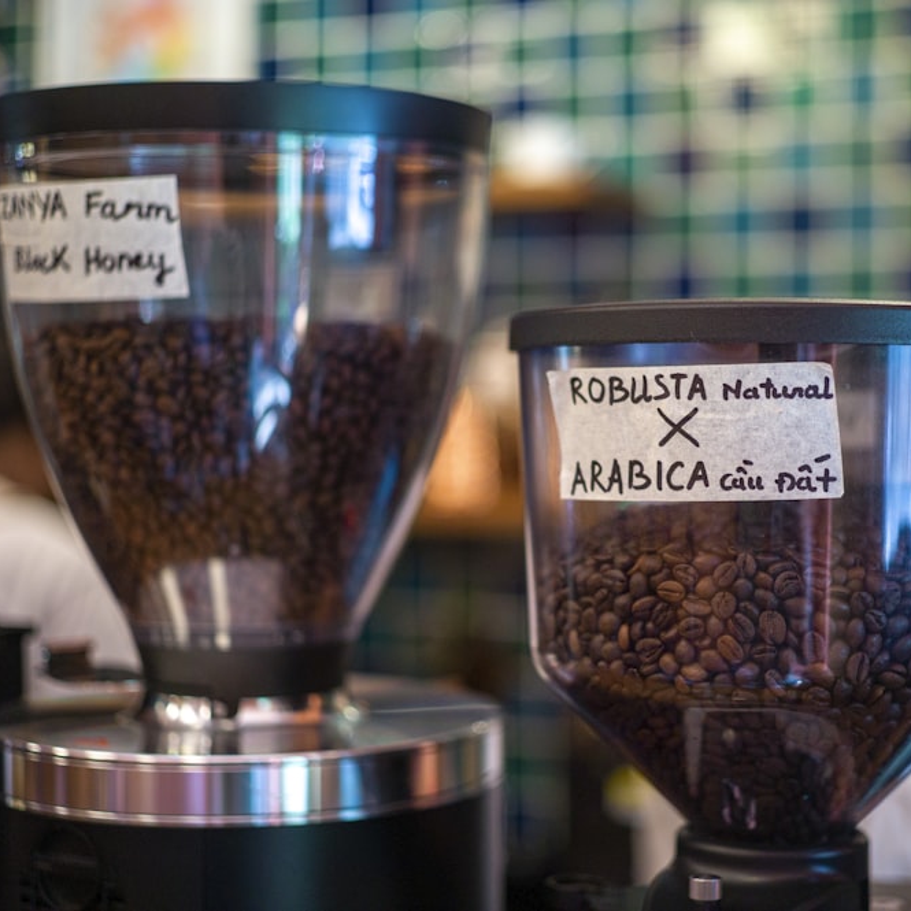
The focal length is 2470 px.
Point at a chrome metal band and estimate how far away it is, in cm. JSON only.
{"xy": [248, 769], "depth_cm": 93.9}
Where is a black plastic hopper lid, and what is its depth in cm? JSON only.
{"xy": [781, 323], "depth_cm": 83.7}
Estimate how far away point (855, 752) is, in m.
0.879
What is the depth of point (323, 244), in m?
0.998
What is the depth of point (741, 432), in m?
0.845
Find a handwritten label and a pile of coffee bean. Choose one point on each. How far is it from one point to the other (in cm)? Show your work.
Handwritten label: pixel (699, 433), depth ≈ 84.9 cm
Pile of coffee bean: pixel (781, 650), depth ≈ 84.6 cm
Gap across the image ≈ 7.9 cm
Depth gap = 84.9 - 84.6 = 0.3 cm
Straight-line distance = sqrt(gap across the image^2 + depth gap^2) = sqrt(7.9^2 + 0.3^2) = 7.9 cm
